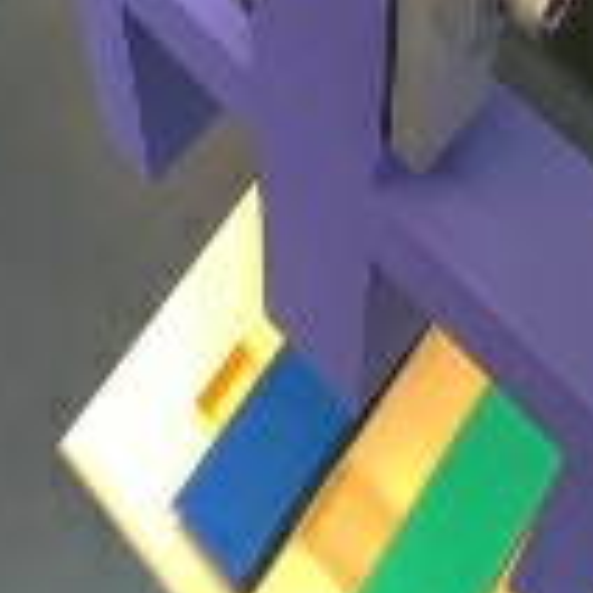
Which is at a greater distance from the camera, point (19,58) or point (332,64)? Point (19,58)
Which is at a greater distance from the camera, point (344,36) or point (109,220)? Point (109,220)
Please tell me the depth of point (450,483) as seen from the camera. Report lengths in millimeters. 349 mm
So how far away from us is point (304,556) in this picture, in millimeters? 372 mm
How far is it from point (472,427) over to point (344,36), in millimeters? 237 mm
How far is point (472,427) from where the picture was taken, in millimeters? 354 mm
